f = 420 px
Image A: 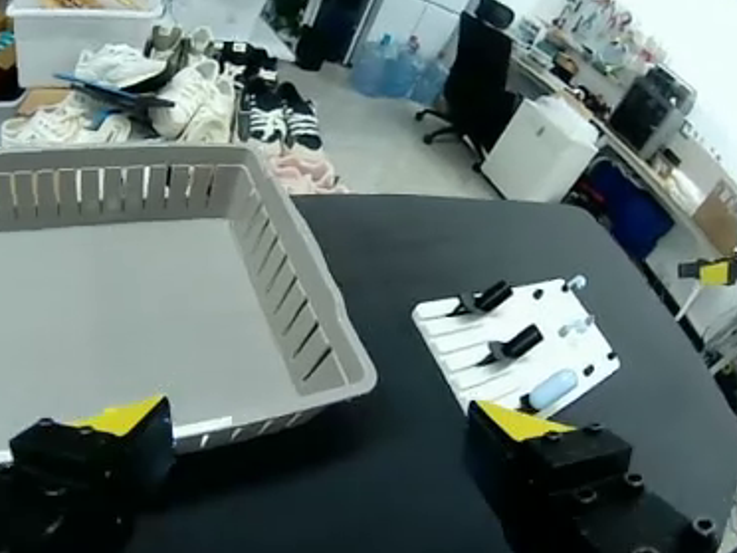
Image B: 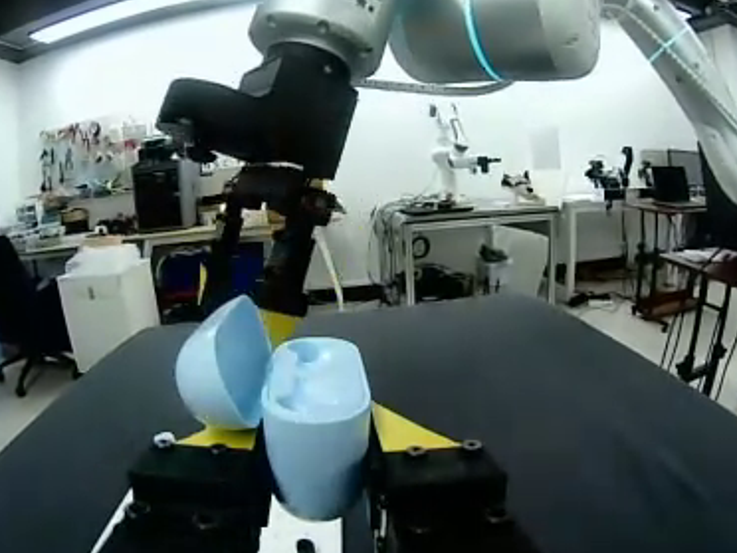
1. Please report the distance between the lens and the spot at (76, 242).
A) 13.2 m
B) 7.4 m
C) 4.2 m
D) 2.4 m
D
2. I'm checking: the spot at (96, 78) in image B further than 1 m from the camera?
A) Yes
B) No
A
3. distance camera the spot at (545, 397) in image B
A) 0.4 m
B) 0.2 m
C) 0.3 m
A
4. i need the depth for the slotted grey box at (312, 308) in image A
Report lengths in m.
0.3 m
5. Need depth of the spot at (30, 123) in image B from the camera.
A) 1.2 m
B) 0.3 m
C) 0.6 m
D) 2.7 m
D
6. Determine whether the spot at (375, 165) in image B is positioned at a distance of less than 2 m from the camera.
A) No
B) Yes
A
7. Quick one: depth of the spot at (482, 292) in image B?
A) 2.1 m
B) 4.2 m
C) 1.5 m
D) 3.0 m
D
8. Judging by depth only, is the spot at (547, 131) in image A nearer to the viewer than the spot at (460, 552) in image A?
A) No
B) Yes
A
